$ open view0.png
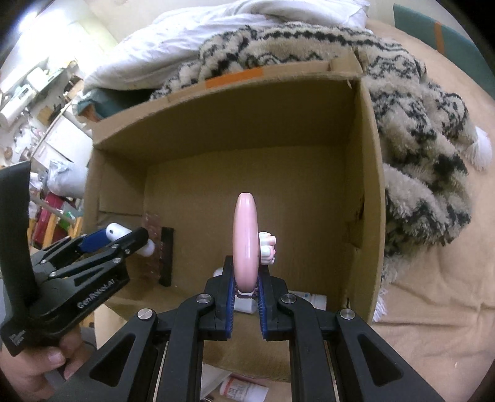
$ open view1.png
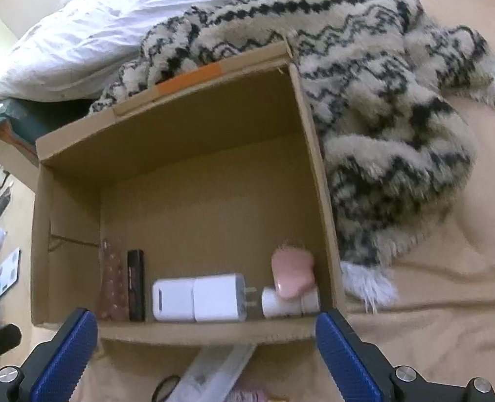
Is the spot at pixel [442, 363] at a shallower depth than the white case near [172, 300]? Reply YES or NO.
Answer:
YES
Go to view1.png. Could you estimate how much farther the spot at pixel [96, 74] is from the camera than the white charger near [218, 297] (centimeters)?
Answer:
Close to 25.3 cm.
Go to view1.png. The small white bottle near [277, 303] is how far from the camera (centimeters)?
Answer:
Roughly 23.7 cm from the viewpoint.
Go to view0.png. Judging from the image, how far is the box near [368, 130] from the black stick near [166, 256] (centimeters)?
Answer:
About 24.8 cm, straight-line.
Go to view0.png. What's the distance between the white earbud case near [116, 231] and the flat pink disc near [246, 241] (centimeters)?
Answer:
14.7 cm or so.
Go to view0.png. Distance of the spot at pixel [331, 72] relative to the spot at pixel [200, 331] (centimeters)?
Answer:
Close to 14.3 cm.
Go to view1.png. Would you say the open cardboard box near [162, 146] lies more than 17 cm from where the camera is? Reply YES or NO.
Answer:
YES
